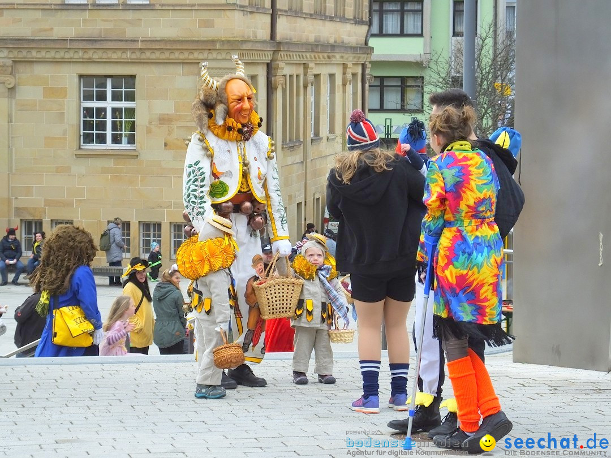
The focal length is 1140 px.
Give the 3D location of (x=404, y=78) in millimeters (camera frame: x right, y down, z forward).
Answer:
(5068, -7711, 58344)

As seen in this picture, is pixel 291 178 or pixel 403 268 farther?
pixel 291 178

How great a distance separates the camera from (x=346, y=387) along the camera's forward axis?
25.9 feet

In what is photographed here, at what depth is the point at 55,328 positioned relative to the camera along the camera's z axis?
352 inches

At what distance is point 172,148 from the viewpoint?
28.0 metres

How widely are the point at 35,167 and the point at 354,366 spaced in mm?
21256

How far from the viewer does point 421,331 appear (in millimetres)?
6180

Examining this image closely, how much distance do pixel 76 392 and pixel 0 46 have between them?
22.3 metres

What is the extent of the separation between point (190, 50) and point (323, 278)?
20407mm

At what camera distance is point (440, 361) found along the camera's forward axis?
6555 millimetres

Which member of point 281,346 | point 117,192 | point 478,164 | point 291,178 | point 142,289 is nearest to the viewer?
point 478,164

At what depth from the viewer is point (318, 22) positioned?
36562 millimetres

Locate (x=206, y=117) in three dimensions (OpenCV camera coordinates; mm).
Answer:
(-689, -776, 7934)

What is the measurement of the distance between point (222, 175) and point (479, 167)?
2485 mm

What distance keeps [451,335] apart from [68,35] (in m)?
23.9

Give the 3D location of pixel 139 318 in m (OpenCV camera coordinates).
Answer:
(-1.69, 0.91, 11.59)

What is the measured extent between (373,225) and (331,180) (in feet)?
1.22

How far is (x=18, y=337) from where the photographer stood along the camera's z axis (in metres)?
10.9

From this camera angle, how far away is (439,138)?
6004 mm

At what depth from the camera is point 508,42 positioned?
32875mm

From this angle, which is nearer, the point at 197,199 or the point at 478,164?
the point at 478,164

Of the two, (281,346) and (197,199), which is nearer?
(197,199)

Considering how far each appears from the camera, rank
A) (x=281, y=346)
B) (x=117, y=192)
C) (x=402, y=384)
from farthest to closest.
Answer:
(x=117, y=192) → (x=281, y=346) → (x=402, y=384)
